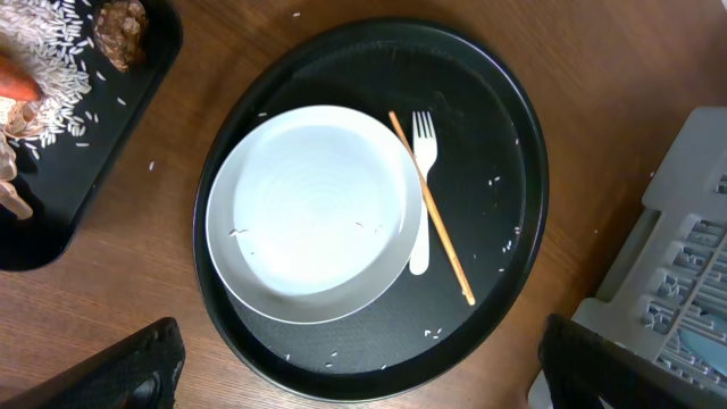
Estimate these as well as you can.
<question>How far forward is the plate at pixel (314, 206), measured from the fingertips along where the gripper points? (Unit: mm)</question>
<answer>approx. 218 mm</answer>
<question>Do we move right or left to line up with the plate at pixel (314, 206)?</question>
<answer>left</answer>
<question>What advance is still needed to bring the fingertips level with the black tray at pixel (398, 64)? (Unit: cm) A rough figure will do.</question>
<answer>approx. 27 cm</answer>
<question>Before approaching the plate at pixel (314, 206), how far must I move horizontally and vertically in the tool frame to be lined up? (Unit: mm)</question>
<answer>left by 45 mm, down by 70 mm</answer>
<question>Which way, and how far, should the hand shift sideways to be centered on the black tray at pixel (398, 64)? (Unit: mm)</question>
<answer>right by 28 mm</answer>
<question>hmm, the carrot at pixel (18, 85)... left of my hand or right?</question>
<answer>left</answer>
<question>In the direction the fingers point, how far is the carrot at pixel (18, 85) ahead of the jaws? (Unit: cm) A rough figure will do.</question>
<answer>approx. 16 cm</answer>
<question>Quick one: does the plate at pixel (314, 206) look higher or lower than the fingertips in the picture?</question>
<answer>higher</answer>
